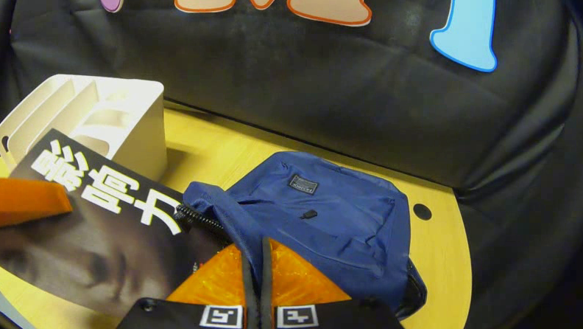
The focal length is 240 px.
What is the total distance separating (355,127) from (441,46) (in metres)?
0.250

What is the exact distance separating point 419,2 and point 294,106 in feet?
1.083

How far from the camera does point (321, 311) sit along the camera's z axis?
0.070m

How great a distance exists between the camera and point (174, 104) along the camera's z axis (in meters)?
0.542

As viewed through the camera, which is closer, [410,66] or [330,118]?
[410,66]

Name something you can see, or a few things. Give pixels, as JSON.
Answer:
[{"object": "schoolbag", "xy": [317, 215]}, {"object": "bench", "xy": [442, 260]}]

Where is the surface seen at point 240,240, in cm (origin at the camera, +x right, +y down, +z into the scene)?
(-2.9, 5.2, 13.1)

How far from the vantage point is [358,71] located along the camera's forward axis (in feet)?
1.200

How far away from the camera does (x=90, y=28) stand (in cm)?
31.8

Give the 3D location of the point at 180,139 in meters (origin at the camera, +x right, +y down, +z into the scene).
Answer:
(-0.242, -0.060, 0.472)

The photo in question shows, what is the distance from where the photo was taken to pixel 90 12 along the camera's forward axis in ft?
0.930

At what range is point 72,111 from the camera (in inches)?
10.81

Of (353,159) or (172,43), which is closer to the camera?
(172,43)

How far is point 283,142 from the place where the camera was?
1.755 feet

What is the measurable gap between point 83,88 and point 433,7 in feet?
2.102

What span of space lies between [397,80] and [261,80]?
0.837 ft

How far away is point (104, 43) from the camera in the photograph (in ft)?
1.220

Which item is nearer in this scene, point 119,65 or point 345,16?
point 345,16
